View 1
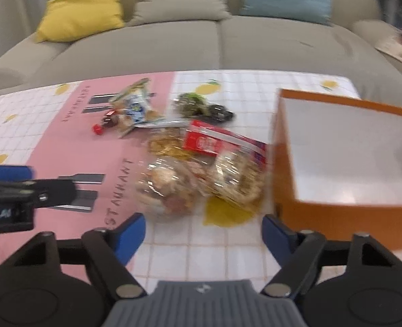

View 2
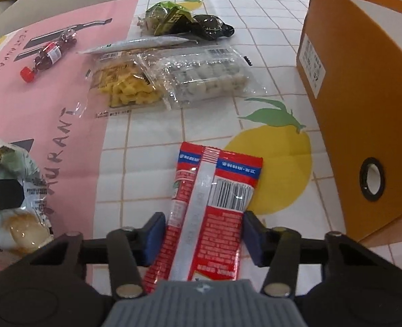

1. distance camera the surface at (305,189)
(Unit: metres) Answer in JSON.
{"value_m": 0.181}
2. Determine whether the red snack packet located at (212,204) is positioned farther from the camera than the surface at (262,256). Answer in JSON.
{"value": true}
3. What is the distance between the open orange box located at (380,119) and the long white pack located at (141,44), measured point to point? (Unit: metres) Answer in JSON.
{"value_m": 0.241}
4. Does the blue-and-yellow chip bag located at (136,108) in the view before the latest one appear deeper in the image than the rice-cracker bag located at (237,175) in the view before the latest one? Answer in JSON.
{"value": true}
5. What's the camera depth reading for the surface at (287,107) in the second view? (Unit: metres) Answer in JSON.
{"value_m": 0.228}
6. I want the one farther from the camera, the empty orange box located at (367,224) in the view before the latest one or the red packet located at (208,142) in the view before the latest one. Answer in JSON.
{"value": "red packet"}
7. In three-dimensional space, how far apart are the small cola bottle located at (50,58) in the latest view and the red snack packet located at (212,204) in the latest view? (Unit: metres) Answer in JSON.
{"value_m": 0.301}
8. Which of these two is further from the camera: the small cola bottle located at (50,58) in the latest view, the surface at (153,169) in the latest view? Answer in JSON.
{"value": "small cola bottle located at (50,58) in the latest view"}
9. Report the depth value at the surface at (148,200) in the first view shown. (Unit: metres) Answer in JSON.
{"value_m": 0.333}
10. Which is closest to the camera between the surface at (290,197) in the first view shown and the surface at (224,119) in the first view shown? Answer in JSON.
{"value": "surface at (290,197) in the first view shown"}
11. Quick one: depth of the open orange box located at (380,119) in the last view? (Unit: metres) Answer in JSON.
{"value_m": 0.120}
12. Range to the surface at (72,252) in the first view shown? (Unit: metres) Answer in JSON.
{"value_m": 0.081}
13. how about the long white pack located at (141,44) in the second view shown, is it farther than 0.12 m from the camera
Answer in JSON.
{"value": true}
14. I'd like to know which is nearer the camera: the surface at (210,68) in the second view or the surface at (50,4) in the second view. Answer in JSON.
{"value": "surface at (210,68) in the second view"}
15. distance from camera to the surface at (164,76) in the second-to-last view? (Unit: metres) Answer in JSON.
{"value_m": 0.664}
